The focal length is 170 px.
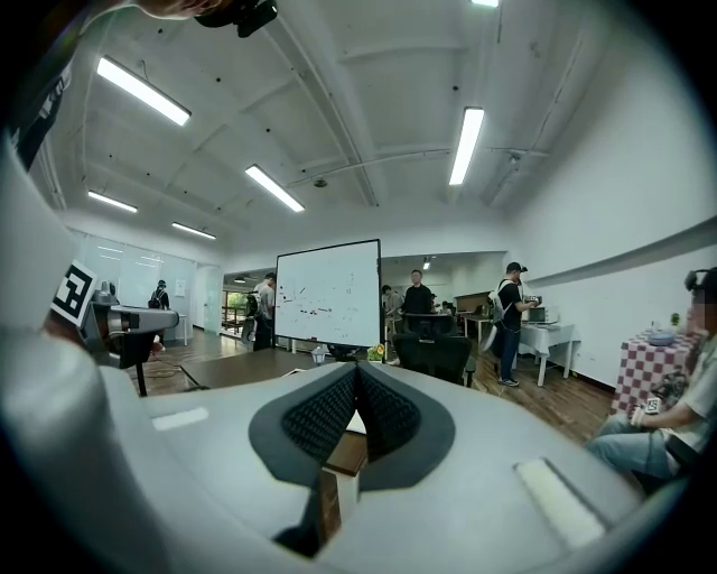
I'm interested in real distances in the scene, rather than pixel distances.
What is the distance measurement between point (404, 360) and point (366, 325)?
0.397m

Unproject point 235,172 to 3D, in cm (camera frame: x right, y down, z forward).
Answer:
(-244.2, -217.7, 258.4)

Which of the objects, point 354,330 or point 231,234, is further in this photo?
point 231,234

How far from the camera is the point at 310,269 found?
63.42 inches

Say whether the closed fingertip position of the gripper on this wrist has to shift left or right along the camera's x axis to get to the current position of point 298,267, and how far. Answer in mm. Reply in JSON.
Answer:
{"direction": "left", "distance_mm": 608}

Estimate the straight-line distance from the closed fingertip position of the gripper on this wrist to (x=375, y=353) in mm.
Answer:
778

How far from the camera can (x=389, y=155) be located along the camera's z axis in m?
2.345

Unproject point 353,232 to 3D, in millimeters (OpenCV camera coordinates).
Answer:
(-114, -1093, 3706)

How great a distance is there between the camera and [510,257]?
266.7 cm

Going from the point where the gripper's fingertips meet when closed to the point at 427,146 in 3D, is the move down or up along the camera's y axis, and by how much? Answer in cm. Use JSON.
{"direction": "up", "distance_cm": 211.3}

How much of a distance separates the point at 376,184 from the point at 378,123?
3.894 feet

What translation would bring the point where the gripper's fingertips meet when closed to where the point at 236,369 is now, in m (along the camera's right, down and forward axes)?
(-0.756, 0.500, 0.752)

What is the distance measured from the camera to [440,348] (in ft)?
3.113

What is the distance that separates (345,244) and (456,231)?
8.769ft

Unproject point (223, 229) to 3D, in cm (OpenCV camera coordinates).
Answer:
(-474.0, -183.1, 488.8)

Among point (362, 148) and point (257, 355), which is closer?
point (257, 355)

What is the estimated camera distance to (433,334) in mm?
946

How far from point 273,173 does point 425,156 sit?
277.5 cm

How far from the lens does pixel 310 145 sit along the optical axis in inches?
87.12

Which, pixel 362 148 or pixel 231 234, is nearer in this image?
pixel 362 148

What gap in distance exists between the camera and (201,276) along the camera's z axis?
4799 millimetres

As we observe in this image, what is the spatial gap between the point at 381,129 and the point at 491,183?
232.8cm

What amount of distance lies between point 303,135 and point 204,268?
582.0cm

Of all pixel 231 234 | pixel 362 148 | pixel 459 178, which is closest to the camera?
pixel 459 178

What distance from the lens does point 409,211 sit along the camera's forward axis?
3387 mm

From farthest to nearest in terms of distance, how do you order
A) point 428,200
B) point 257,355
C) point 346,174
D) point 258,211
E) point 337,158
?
1. point 258,211
2. point 428,200
3. point 346,174
4. point 337,158
5. point 257,355

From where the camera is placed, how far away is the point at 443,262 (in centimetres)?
549.0
